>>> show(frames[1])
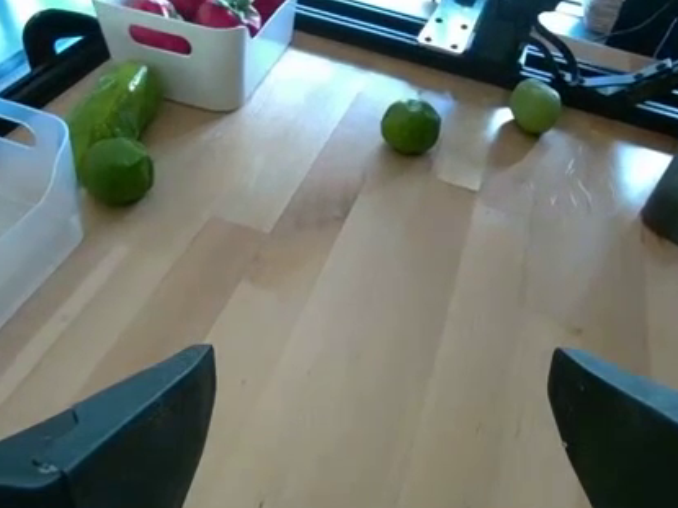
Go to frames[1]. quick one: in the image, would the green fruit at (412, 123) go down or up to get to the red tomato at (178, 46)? up
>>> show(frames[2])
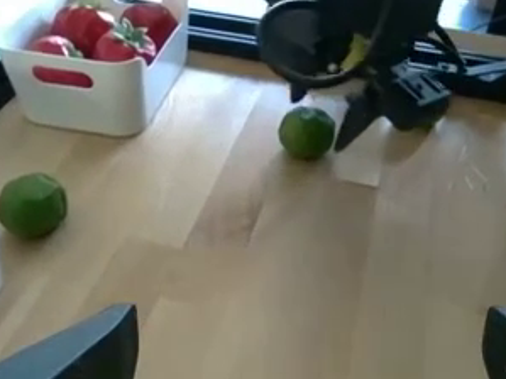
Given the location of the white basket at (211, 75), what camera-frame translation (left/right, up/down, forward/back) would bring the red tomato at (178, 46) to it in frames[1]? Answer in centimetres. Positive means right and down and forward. 2.4, 1.8, 1.8
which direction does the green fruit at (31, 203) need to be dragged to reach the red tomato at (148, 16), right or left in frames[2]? right
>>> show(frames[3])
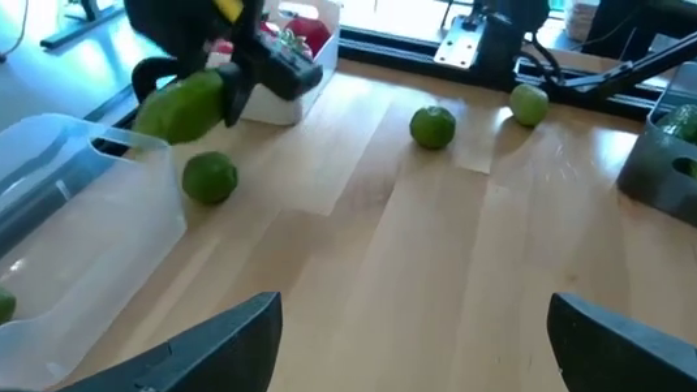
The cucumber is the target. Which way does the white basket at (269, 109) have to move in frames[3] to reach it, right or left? right
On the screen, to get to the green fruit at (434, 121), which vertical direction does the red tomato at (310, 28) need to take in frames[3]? down
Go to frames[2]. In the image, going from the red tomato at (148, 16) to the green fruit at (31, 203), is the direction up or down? down
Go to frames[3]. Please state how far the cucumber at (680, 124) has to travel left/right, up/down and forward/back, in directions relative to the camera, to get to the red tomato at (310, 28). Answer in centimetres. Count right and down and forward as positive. -43.9, -14.6, 7.1
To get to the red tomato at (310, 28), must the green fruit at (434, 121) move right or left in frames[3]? left
